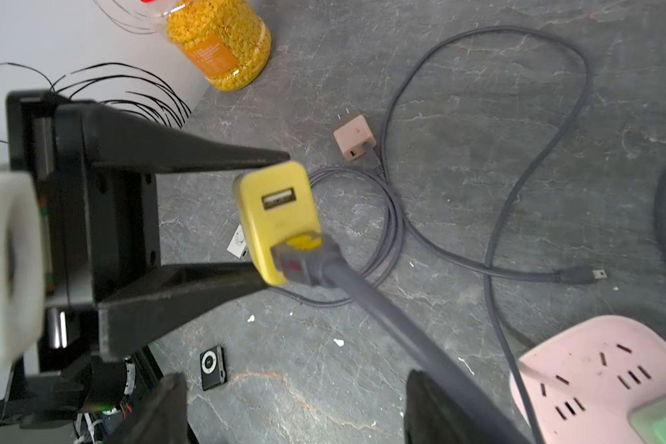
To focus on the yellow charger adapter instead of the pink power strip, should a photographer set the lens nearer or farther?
Nearer

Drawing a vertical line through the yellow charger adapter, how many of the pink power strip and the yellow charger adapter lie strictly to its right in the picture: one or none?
One

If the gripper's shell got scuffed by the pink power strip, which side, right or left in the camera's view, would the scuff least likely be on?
Left

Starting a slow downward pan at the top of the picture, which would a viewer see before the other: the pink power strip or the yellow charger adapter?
The yellow charger adapter

